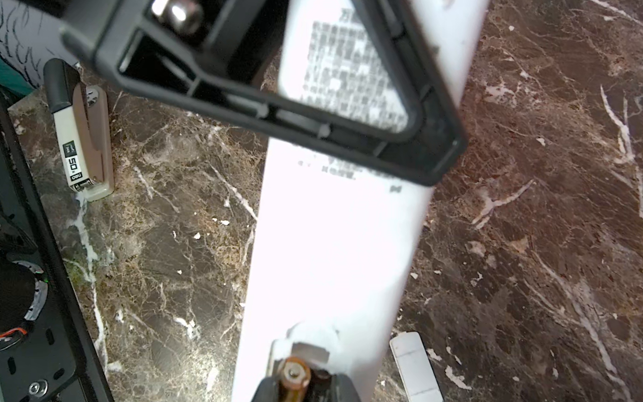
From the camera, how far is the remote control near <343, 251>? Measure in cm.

9.3 centimeters

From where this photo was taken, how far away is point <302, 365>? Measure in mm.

97 millimeters

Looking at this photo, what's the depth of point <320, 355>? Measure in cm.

9.9 centimeters

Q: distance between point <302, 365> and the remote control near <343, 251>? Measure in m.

0.036 meters

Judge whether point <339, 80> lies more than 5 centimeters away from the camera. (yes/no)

yes

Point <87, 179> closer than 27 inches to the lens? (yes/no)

yes

